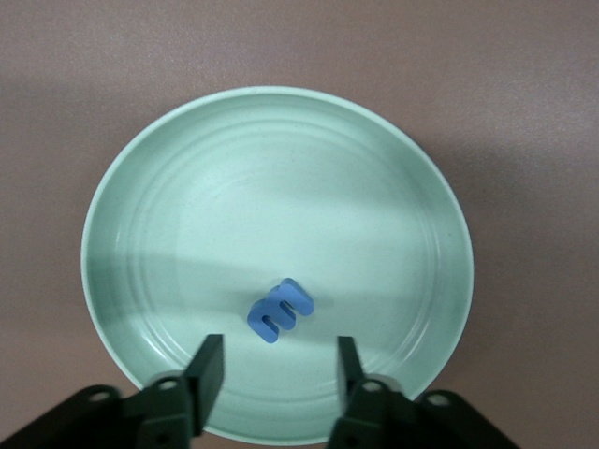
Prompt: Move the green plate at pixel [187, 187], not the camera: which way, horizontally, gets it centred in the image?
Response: right

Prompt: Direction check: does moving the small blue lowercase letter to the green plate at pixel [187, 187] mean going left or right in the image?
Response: left

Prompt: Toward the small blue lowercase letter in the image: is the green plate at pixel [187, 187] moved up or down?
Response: down

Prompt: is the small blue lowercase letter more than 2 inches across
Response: No.

